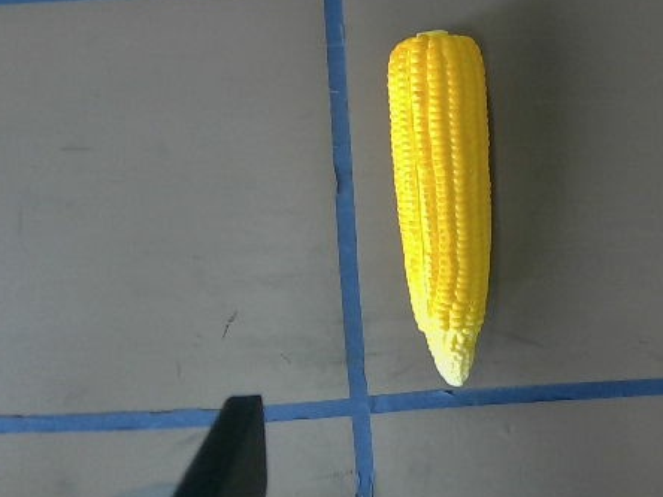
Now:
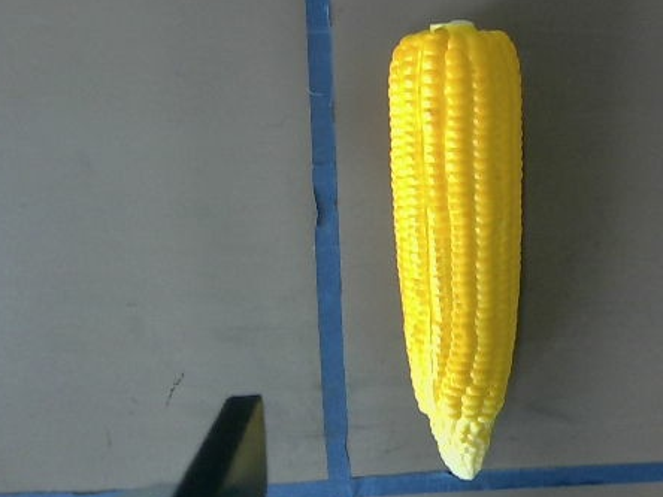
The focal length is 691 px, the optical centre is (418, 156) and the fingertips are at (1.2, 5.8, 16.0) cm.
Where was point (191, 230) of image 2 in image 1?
[242, 198]
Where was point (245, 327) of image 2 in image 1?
[283, 274]
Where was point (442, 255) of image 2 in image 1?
[429, 200]
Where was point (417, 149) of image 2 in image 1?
[409, 123]
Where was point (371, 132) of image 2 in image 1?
[376, 118]
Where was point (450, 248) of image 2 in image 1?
[435, 194]
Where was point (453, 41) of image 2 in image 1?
[431, 42]
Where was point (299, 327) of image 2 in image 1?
[324, 274]
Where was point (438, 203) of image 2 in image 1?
[425, 161]
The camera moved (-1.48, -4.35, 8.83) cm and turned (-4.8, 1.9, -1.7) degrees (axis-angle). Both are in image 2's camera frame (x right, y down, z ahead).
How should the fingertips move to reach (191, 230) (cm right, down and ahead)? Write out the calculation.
In image 1: (242, 198)
Lens distortion: small
With the camera's turn undone = (242, 198) rotated by (4.8, -1.9, 1.7) degrees = (217, 135)
Shift in y = 135 - 230 = -95 px
Pixels from centre = 135 - 156 = -21 px
Depth = (focal length × move down - pixels from centre × move ahead) / shift = (691 × (-4.35) - (-21) × 8.83) / (-95) = (-3005.85 - (-185.43)) / (-95) = -2820.42 / (-95) = 29.7 cm
Right of the camera = (x - centre x) × depth / focal length = (191 - 418) × 29.7 / 691 = -9.8 cm
Down from the camera = (y - centre y) × depth / focal length = (230 - 156) × 29.7 / 691 = 3.2 cm
From the fingertips = (right, down, depth) - fingertips = (-9.8, 3.2, 29.7) - (1.2, 5.8, 16.0) = (-11.0, -2.6, 13.7) cm
Is that point where the fingertips would close? no
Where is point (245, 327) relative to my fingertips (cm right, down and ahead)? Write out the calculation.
In image 1: (283, 274)
Lens distortion: small
With the camera's turn undone = (283, 274) rotated by (4.8, -1.9, 1.7) degrees = (258, 211)
Shift in y = 211 - 327 = -116 px
Pixels from centre = 211 - 156 = 55 px
Depth = (focal length × move down - pixels from centre × move ahead) / shift = (691 × (-4.35) - 55 × 8.83) / (-116) = (-3005.85 - 485.65) / (-116) = -3491.5 / (-116) = 30.1 cm
Right of the camera = (x - centre x) × depth / focal length = (245 - 418) × 30.1 / 691 = -7.5 cm
Down from the camera = (y - centre y) × depth / focal length = (327 - 156) × 30.1 / 691 = 7.4 cm
From the fingertips = (right, down, depth) - fingertips = (-7.5, 7.4, 30.1) - (1.2, 5.8, 16.0) = (-8.7, 1.6, 14.1) cm
Is that point where the fingertips would close? no
